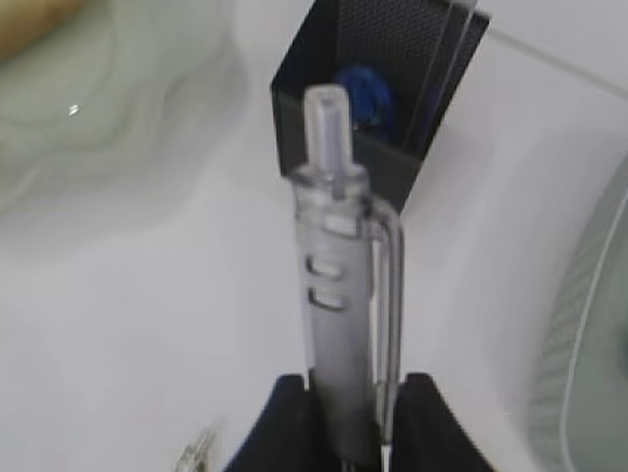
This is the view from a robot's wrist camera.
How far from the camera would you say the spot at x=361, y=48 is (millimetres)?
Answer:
376 millimetres
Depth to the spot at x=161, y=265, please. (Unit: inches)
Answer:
15.5 inches
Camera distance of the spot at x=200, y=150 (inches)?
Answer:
16.1 inches
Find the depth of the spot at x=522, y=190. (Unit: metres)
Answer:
0.405 metres
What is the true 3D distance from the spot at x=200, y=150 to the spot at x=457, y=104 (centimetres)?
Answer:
15.0 centimetres
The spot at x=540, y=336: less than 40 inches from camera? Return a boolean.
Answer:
True
